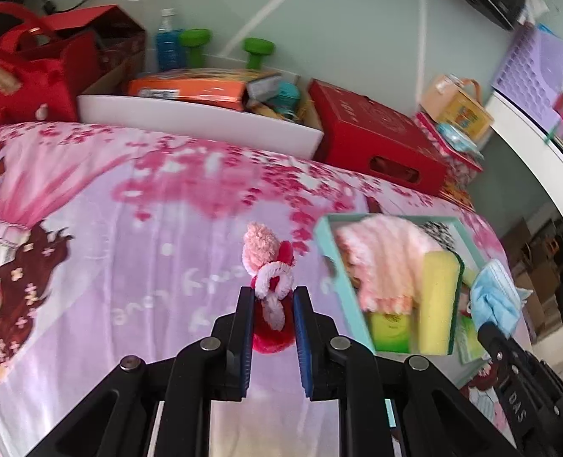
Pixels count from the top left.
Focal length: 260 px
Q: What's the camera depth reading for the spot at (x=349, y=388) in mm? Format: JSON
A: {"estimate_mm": 58}
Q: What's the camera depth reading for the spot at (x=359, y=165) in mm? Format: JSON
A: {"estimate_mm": 480}
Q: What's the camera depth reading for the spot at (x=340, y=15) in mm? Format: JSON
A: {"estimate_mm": 456}
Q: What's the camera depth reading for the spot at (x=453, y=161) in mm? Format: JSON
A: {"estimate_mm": 572}
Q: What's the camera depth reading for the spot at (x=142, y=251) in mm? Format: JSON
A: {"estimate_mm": 211}
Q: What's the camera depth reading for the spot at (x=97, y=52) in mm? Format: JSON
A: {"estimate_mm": 288}
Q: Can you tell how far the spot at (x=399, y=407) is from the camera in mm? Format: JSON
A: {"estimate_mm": 60}
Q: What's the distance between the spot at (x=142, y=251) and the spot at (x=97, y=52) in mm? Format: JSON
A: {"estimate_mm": 388}
